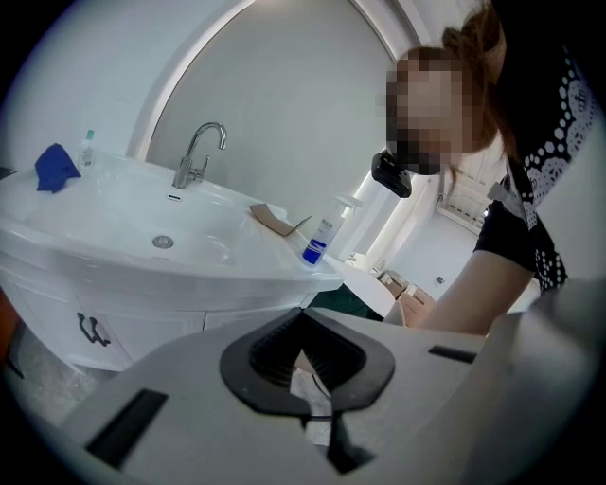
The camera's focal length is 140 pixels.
[request] depth of point (384, 266)
Roughly is fine.
[reply] 100in
[request] Report the depth value at the bottle near (320, 237). Roughly is fine.
[reply] 16in
[request] From where this photo was taken, how far away is point (242, 160)? Roughly is fine.
[reply] 27in
